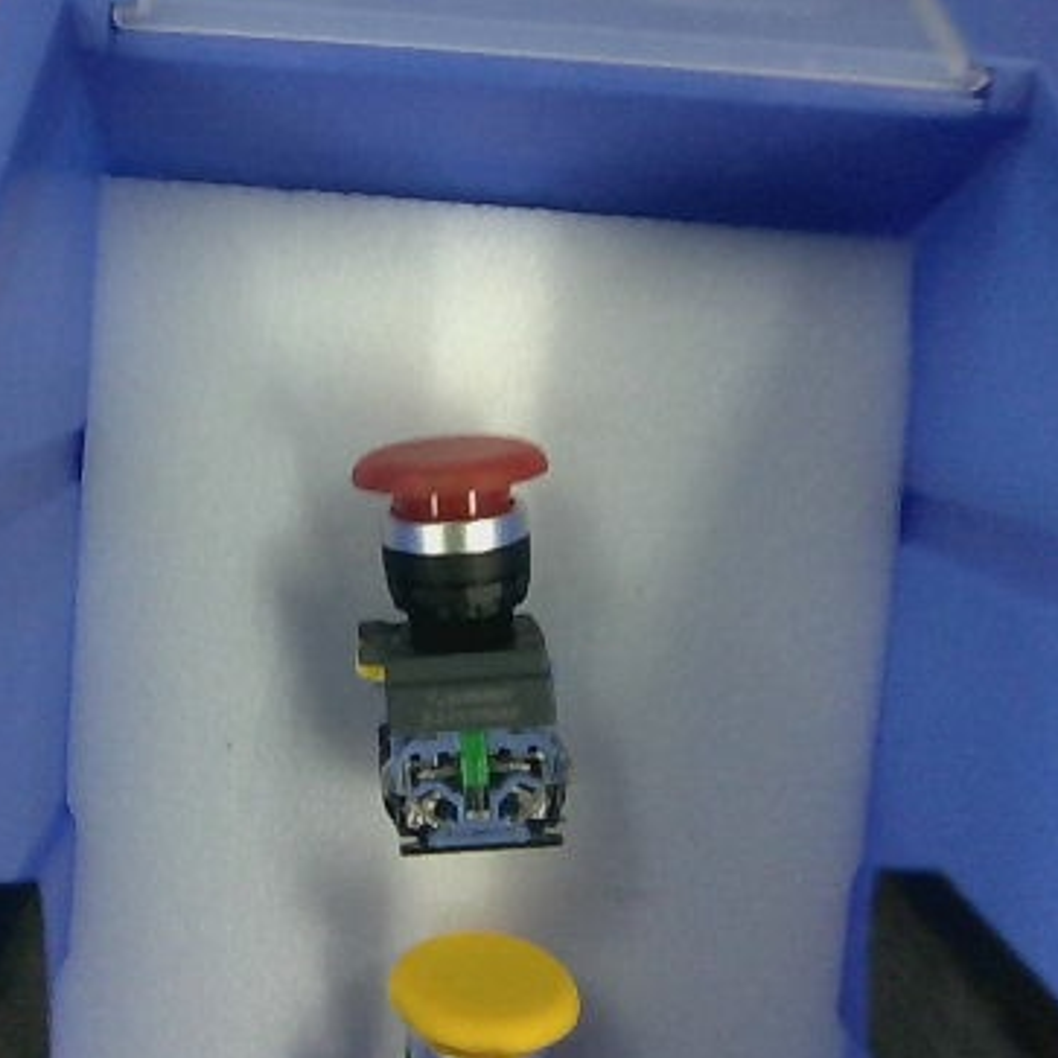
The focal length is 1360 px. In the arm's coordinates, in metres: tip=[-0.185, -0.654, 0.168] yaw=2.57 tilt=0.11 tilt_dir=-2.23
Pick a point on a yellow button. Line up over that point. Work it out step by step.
Yellow button: pixel (482, 998)
Where the gripper would land: (409, 718)
Gap right in the picture: about 0.014 m
Gap up in the picture: about -0.059 m
Picture right, in the arm's axes = (cos(yaw), sin(yaw)) = (cos(2.57), sin(2.57)) = (-0.841, 0.541)
Picture up, in the arm's axes = (-sin(yaw), cos(yaw)) = (-0.541, -0.841)
Move = gap right * picture right + gap up * picture up = 0.014 * (-0.841, 0.541) + (-0.059) * (-0.541, -0.841) = (0.020, 0.057) m
New position = tip + move = (-0.185, -0.654) + (0.020, 0.057) = (-0.165, -0.597) m
Distance to move = sqrt(0.020^2 + 0.057^2) = 0.060 m
Lined up before the move (within 0.02 m)? 0.060 >= 0.02, so no
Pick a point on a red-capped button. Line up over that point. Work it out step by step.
Red-capped button: pixel (438, 476)
Where the gripper would land: (409, 718)
Gap right in the picture: about 0.006 m
Gap up in the picture: about 0.046 m
Picture right, in the arm's axes = (cos(yaw), sin(yaw)) = (cos(2.57), sin(2.57)) = (-0.841, 0.541)
Picture up, in the arm's axes = (-sin(yaw), cos(yaw)) = (-0.541, -0.841)
Move = gap right * picture right + gap up * picture up = 0.006 * (-0.841, 0.541) + 0.046 * (-0.541, -0.841) = (-0.030, -0.035) m
New position = tip + move = (-0.185, -0.654) + (-0.030, -0.035) = (-0.215, -0.689) m
Distance to move = sqrt((-0.030)^2 + (-0.035)^2) = 0.046 m
Lined up before the move (within 0.02 m)? 0.046 >= 0.02, so no
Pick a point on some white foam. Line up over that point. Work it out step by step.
White foam: pixel (709, 374)
Where the gripper would land: (409, 718)
Gap right in the picture: about 0.065 m
Gap up in the picture: about 0.065 m
Picture right, in the arm's axes = (cos(yaw), sin(yaw)) = (cos(2.57), sin(2.57)) = (-0.841, 0.541)
Picture up, in the arm's axes = (-sin(yaw), cos(yaw)) = (-0.541, -0.841)
Move = gap right * picture right + gap up * picture up = 0.065 * (-0.841, 0.541) + 0.065 * (-0.541, -0.841) = (-0.090, -0.019) m
New position = tip + move = (-0.185, -0.654) + (-0.090, -0.019) = (-0.275, -0.673) m
Distance to move = sqrt((-0.090)^2 + (-0.019)^2) = 0.092 m
Lined up before the move (within 0.02 m)? 0.092 >= 0.02, so no
